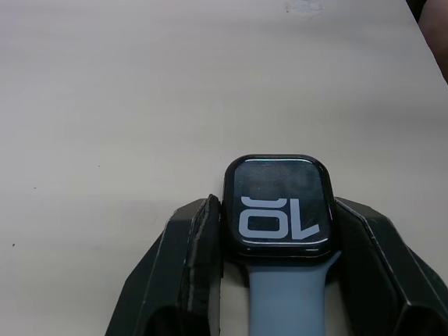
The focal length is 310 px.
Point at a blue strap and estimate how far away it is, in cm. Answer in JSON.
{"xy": [286, 294], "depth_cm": 8.3}
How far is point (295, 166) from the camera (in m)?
0.102
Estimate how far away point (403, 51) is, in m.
0.163
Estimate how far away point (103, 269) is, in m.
0.091
